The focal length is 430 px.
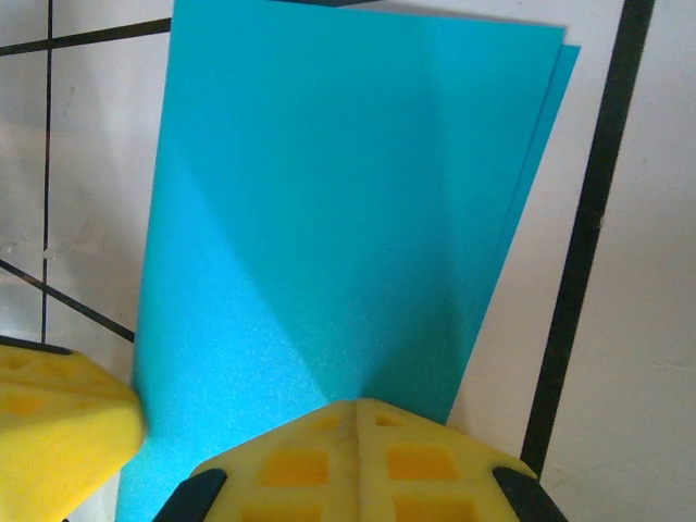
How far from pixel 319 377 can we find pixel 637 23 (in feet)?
0.287

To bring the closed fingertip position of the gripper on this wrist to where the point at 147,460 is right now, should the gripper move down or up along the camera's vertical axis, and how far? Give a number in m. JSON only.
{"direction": "down", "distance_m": 0.028}

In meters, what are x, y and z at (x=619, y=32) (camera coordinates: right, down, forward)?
(0.041, -0.035, 0.064)

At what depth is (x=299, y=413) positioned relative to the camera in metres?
0.103

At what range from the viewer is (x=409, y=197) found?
0.278 ft

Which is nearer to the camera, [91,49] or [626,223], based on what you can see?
[626,223]

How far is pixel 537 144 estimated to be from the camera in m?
0.072

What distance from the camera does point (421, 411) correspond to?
0.087m

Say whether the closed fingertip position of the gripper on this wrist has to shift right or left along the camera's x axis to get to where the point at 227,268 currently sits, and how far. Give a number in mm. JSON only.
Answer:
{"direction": "left", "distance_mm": 33}

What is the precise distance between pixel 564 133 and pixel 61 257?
0.614 ft

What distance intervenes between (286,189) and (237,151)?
0.059 ft

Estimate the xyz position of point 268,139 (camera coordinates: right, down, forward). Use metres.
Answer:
(-0.019, -0.030, 0.102)

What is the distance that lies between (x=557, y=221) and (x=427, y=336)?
0.105 feet

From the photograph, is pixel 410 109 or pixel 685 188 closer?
pixel 685 188

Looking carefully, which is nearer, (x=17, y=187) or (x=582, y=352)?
(x=582, y=352)

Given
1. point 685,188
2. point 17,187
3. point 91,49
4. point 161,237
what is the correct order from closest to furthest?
point 685,188, point 161,237, point 91,49, point 17,187

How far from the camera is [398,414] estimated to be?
0.266 ft

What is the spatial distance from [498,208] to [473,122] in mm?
16

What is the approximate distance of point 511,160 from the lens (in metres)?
0.074

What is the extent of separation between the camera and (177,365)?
12.3 cm

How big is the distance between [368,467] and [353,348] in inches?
1.30

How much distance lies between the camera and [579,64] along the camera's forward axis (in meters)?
0.068

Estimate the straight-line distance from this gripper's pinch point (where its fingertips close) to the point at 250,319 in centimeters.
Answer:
3.7

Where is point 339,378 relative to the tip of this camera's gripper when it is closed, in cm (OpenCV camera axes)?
(-0.4, -0.9, 0.4)

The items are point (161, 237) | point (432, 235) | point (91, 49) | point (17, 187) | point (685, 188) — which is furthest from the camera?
point (17, 187)

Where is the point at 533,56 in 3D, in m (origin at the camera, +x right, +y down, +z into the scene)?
(0.031, -0.035, 0.071)

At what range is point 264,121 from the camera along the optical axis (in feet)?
0.333
